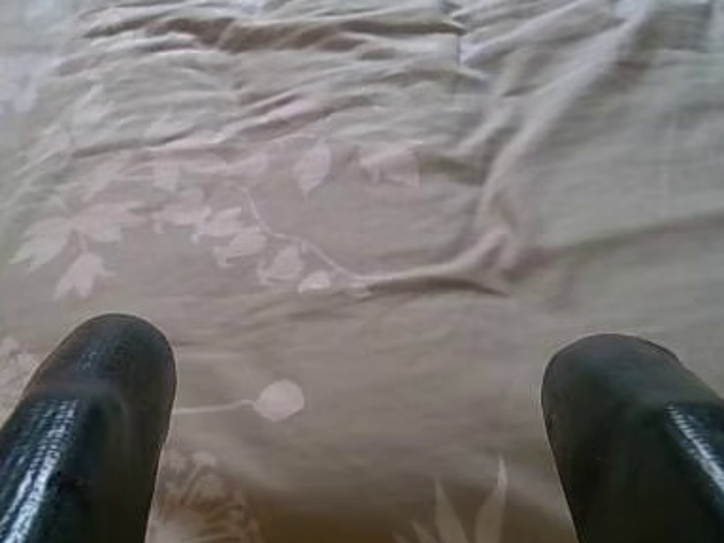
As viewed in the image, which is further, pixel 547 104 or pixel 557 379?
pixel 547 104

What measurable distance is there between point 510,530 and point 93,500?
26.3 cm

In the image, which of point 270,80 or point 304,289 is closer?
point 304,289

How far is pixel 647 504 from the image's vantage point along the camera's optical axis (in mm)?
75

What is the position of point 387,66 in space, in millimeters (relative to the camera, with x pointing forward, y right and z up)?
(463, 13, 121)

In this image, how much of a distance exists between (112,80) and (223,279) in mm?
201

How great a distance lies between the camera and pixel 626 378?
0.084 metres

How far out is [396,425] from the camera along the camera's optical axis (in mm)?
318

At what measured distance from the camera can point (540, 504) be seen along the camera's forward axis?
0.300m

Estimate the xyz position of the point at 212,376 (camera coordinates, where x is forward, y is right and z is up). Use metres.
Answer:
(0.344, -0.070, -0.048)

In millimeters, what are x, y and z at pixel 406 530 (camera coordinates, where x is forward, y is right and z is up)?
(303, 17, -106)

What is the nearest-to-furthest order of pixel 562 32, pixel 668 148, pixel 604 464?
pixel 604 464
pixel 668 148
pixel 562 32

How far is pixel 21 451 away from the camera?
0.206ft

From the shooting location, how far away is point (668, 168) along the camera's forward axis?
38.3cm

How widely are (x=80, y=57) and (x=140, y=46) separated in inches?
1.72

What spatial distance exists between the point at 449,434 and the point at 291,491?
0.070 metres

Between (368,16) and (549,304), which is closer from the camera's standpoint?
(549,304)

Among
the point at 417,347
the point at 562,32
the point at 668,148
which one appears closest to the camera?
the point at 417,347

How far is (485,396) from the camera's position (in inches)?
12.63

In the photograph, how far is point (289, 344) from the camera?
0.349 meters

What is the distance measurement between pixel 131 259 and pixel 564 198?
22.3 cm

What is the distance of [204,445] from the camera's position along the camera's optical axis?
0.324 metres

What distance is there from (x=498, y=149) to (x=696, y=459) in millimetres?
350
